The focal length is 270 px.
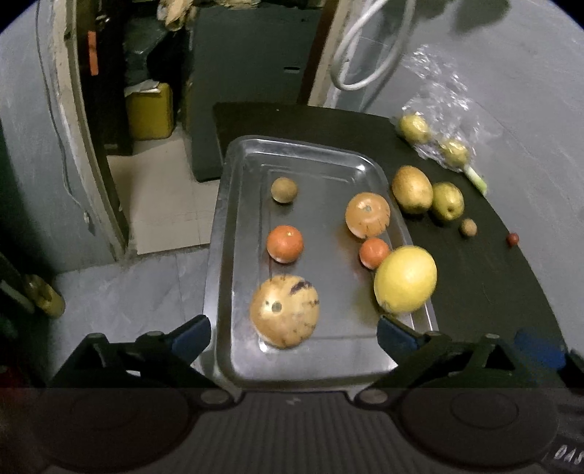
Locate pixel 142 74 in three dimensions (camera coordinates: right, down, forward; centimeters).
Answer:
(-84.0, -98.2, 107.9)

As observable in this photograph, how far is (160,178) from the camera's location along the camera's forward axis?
1270 millimetres

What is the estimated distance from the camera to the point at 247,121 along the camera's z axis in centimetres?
37.3

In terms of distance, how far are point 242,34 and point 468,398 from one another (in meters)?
1.134

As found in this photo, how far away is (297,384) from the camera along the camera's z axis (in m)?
0.182

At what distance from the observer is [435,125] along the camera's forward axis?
0.415 metres

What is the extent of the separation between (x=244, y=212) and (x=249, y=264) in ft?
0.202

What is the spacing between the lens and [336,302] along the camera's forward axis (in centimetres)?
23.4

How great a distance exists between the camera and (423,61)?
0.390 meters

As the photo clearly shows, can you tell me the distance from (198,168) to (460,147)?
45.97 inches

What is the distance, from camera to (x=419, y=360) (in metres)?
0.079

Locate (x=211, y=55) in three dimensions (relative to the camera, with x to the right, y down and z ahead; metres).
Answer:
(-0.316, -0.746, 0.792)

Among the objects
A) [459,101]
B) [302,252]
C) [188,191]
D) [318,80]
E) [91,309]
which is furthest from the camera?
[188,191]

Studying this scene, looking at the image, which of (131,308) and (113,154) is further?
(113,154)

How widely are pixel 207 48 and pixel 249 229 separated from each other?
3.072 feet

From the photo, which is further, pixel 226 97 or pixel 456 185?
pixel 226 97

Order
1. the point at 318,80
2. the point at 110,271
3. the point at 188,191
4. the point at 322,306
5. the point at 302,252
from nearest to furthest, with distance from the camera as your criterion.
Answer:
the point at 322,306
the point at 302,252
the point at 318,80
the point at 110,271
the point at 188,191

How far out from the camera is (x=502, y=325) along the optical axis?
264 millimetres

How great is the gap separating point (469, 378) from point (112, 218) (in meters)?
1.075

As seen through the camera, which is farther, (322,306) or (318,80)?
(318,80)

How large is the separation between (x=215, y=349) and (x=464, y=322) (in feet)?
0.846

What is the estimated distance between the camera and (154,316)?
0.890m

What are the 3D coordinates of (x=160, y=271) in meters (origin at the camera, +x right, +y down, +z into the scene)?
(-0.545, 0.080, 1.000)
